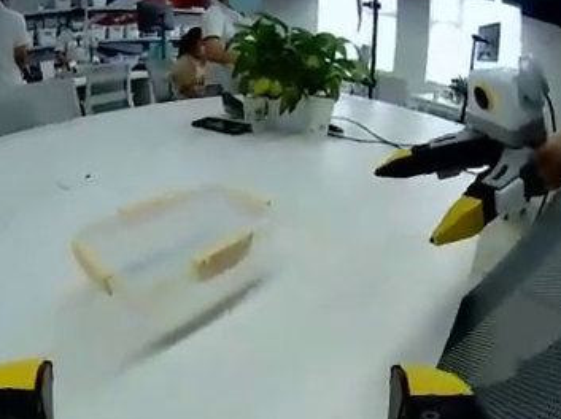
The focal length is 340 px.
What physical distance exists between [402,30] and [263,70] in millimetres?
5589

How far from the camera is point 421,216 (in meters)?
0.520

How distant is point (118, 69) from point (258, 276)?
3390mm

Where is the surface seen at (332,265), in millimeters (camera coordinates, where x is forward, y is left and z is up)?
(374, -60, -63)

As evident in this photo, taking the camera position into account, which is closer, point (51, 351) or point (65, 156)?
point (51, 351)

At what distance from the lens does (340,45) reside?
807mm

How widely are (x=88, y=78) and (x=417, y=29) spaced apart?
17.099 feet

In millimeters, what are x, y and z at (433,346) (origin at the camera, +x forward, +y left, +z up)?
(273, -147, -125)

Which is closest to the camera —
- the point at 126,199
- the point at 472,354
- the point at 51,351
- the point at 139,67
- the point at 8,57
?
the point at 51,351

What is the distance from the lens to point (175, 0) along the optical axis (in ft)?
18.306

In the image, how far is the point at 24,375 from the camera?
0.238 feet

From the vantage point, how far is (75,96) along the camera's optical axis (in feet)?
3.341

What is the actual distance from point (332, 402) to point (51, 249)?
34.3 centimetres

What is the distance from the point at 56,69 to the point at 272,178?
524.1 centimetres

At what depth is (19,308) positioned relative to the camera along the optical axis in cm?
23.7

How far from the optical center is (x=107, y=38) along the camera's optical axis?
14.590 ft

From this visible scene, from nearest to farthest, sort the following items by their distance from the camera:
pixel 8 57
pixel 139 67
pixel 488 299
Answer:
pixel 488 299
pixel 8 57
pixel 139 67

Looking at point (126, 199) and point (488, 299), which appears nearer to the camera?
point (488, 299)

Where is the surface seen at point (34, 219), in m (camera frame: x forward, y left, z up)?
(0.380, 0.342, -0.014)

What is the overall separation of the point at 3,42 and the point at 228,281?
2.653m

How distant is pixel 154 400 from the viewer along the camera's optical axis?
196 mm

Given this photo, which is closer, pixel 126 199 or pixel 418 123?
pixel 126 199

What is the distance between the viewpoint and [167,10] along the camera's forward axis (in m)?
4.072
